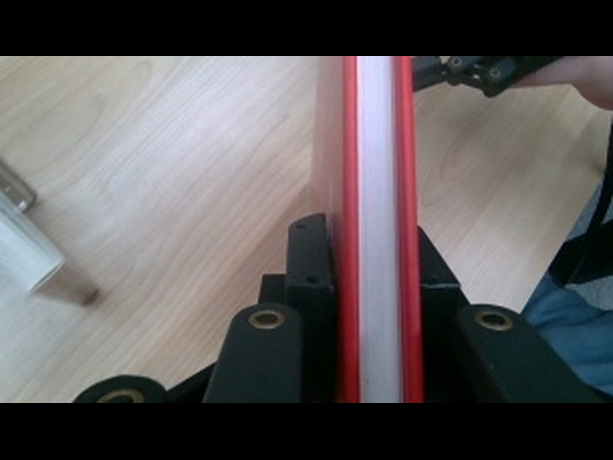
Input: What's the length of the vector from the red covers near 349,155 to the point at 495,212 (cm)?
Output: 34.2 centimetres
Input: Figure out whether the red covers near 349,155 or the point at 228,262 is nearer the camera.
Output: the red covers near 349,155
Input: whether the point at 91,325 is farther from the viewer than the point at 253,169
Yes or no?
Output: no
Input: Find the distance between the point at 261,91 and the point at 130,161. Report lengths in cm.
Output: 11.1 centimetres
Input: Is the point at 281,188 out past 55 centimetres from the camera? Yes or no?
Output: no
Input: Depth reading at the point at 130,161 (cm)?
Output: 29.9 centimetres
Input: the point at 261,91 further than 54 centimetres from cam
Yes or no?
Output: no
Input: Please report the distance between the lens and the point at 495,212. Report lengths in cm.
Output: 38.2 centimetres
